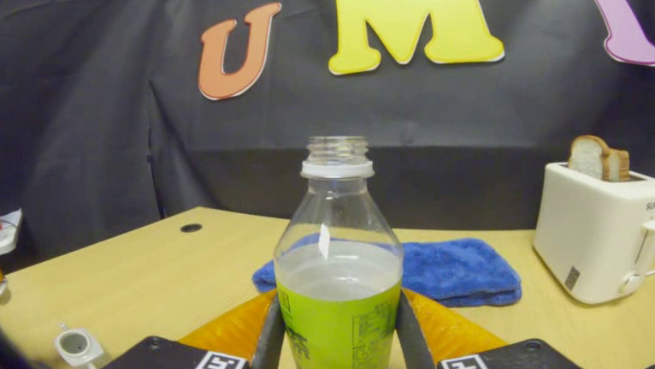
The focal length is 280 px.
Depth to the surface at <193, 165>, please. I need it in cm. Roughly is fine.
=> roughly 86 centimetres
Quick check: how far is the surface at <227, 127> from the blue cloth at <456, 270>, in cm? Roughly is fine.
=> roughly 69 centimetres
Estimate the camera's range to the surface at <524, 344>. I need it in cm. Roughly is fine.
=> roughly 6 centimetres
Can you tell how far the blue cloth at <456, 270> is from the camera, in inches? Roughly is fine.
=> roughly 12 inches
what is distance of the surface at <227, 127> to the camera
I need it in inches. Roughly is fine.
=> roughly 29 inches
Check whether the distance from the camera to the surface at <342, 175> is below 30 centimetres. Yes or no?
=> yes
